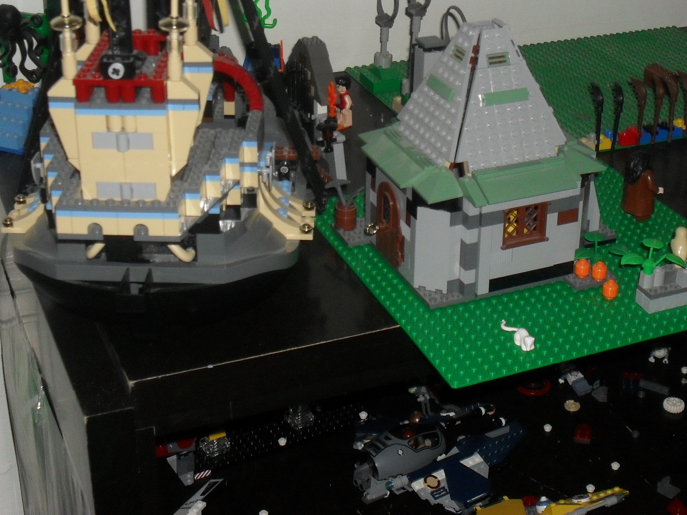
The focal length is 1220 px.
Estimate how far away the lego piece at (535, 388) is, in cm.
128.4
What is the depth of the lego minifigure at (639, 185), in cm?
89.7
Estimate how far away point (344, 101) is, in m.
1.04
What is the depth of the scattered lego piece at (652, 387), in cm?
129.3
